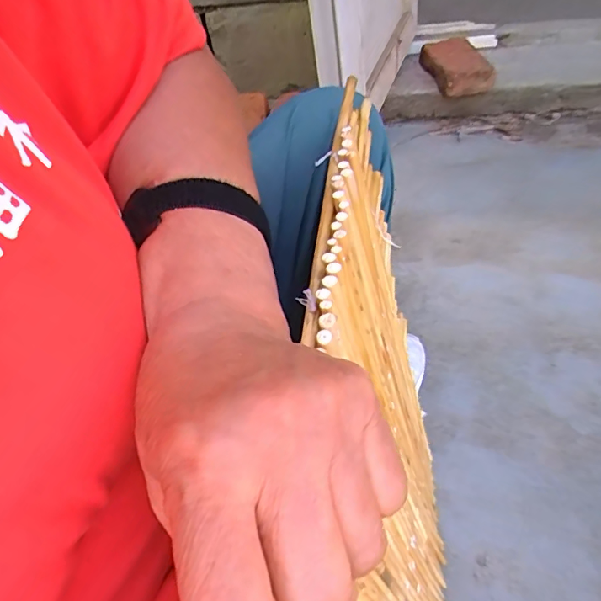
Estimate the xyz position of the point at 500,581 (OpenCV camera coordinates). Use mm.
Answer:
(245, 344, 579)

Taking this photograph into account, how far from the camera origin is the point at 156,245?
0.208m

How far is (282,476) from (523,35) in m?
1.414

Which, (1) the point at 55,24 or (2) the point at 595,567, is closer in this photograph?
(1) the point at 55,24

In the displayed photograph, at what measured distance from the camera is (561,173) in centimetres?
101.9

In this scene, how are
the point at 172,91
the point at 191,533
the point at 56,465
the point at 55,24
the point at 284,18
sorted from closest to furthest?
the point at 191,533, the point at 56,465, the point at 55,24, the point at 172,91, the point at 284,18

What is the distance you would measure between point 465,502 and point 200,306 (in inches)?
22.66

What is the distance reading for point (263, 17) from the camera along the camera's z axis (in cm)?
110.6

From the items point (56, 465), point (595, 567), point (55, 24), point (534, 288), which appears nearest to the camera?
point (56, 465)

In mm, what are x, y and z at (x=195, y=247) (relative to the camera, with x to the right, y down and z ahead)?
(-45, -23, 203)

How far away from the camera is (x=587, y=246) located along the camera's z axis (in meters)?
0.870

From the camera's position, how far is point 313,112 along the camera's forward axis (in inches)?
16.94

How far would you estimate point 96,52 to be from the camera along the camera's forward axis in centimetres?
22.4

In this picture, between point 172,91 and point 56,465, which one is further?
point 172,91

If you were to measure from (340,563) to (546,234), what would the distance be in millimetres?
919

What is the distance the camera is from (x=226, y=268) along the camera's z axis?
0.197m

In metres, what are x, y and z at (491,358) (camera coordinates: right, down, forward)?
(0.303, 0.091, 0.746)

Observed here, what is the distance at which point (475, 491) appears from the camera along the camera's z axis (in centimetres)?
63.0

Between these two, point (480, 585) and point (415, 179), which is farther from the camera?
point (415, 179)

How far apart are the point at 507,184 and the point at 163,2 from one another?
3.063 ft

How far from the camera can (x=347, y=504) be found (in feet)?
0.427

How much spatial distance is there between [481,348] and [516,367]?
58mm

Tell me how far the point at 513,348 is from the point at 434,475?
0.249m
